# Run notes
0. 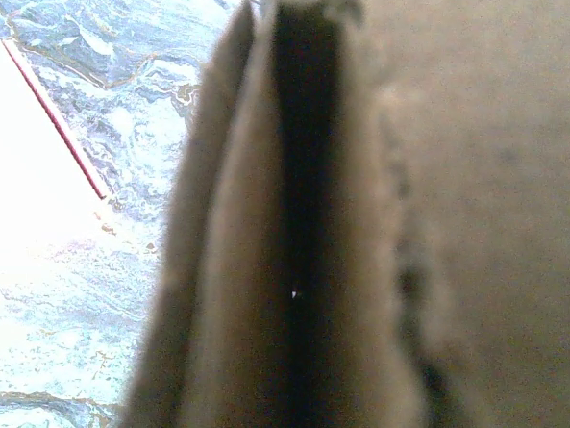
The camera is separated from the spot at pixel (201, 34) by 14.1 inches.
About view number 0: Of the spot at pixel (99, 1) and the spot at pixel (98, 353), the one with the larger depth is the spot at pixel (99, 1).
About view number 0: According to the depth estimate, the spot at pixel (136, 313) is 11.2 inches from the camera.
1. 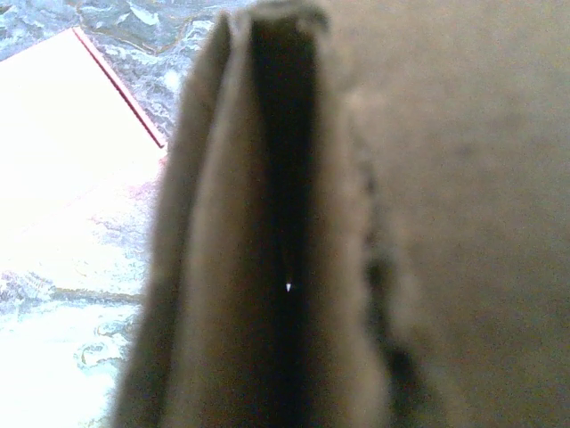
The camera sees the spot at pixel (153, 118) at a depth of 13.2 inches.
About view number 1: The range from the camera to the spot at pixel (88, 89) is 11.7 inches.
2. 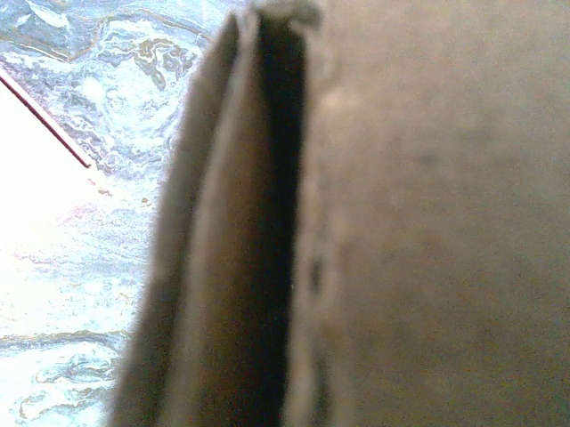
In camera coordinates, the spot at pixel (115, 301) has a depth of 11.7 inches.
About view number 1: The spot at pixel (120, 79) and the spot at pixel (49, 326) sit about 9.2 inches from each other.
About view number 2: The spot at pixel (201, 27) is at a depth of 13.3 inches.
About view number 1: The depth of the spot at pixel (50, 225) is 12.1 inches.
